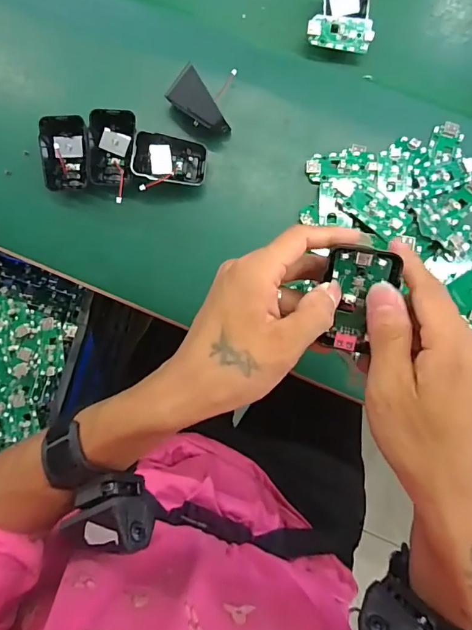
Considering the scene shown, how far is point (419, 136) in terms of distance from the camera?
41.7 cm

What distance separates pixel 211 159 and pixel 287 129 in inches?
3.27

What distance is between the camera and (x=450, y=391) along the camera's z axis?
24.2 centimetres

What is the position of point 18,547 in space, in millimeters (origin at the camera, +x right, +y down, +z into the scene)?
(-154, 157, 331)

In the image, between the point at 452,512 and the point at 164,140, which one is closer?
the point at 452,512

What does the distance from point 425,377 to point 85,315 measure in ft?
1.113

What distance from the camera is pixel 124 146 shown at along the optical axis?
1.283ft

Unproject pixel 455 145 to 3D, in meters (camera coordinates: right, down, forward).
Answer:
(0.216, -0.172, 0.419)

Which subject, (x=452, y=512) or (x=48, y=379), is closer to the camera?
(x=452, y=512)

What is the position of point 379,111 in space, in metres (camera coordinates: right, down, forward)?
(0.147, -0.212, 0.424)

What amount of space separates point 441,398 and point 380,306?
2.19 inches

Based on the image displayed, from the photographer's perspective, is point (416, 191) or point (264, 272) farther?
point (416, 191)

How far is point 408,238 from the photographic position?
1.302ft

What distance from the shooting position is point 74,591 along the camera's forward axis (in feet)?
0.965

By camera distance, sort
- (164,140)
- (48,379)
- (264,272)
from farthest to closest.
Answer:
(48,379) > (164,140) > (264,272)

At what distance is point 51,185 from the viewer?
38.8 cm

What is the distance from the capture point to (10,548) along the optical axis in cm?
32.3

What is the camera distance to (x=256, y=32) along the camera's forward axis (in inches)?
16.51

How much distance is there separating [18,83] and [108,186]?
15.4cm

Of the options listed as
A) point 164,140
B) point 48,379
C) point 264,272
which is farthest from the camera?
point 48,379

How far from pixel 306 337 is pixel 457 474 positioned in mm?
100

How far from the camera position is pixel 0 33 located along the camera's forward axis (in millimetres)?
407

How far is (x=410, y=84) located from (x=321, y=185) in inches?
6.03
